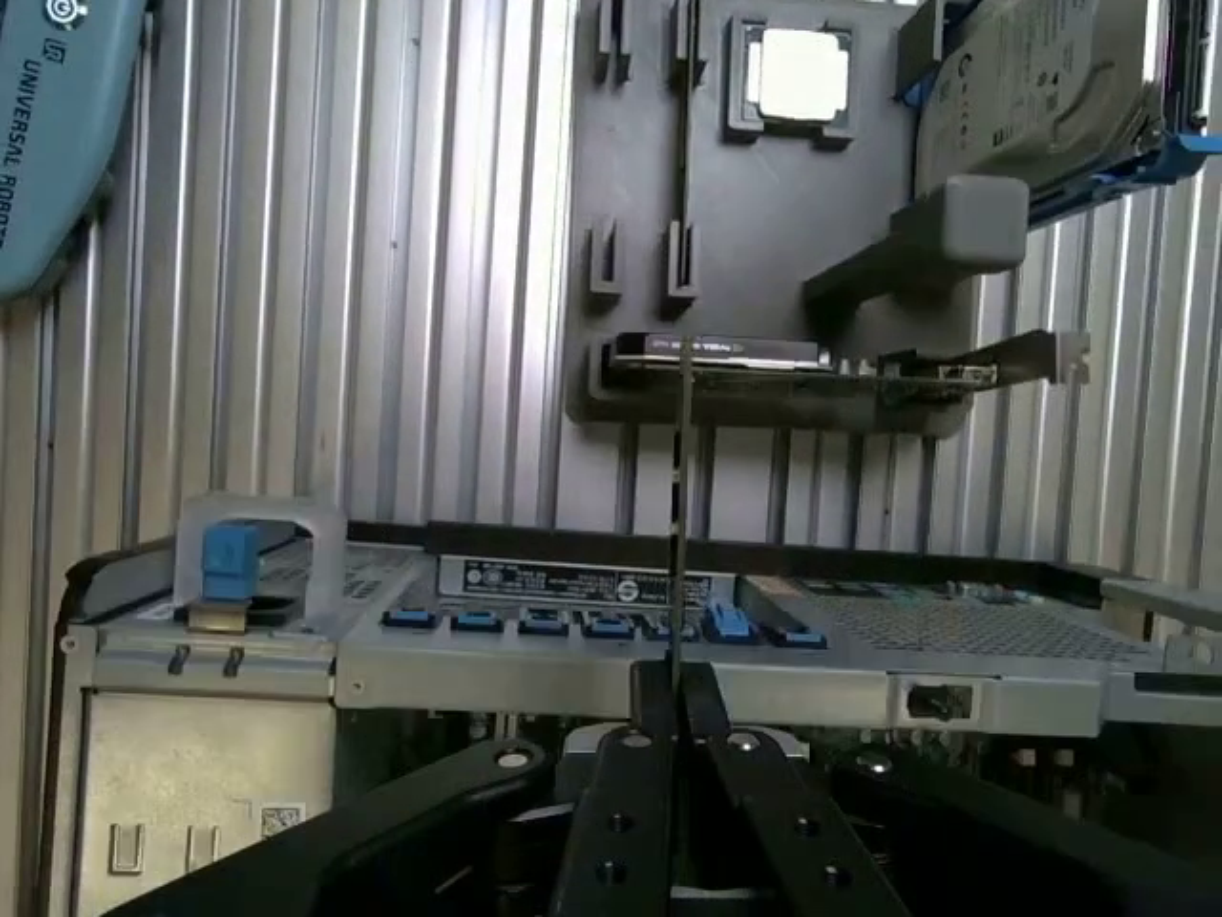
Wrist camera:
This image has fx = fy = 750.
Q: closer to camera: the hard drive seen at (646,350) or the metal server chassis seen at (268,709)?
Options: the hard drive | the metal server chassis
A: the metal server chassis
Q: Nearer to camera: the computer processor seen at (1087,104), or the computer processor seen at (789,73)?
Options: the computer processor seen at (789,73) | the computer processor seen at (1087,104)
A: the computer processor seen at (1087,104)
